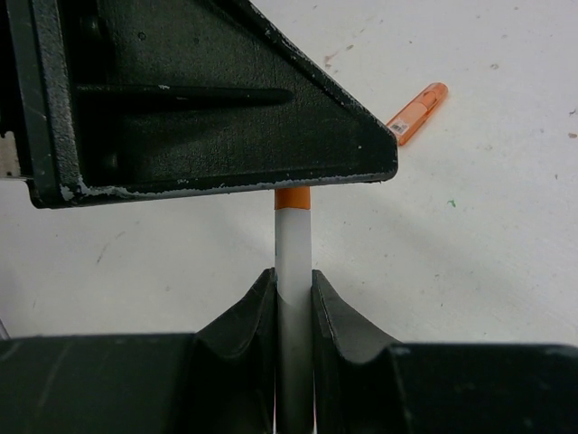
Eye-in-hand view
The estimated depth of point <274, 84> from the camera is 0.09 meters.
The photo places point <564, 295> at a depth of 0.26 meters.
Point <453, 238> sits 0.30 meters from the camera.
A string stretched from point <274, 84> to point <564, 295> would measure 0.28 meters.
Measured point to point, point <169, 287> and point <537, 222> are 0.33 meters apart.
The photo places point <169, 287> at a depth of 0.34 meters.
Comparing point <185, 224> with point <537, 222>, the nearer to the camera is point <537, 222>.
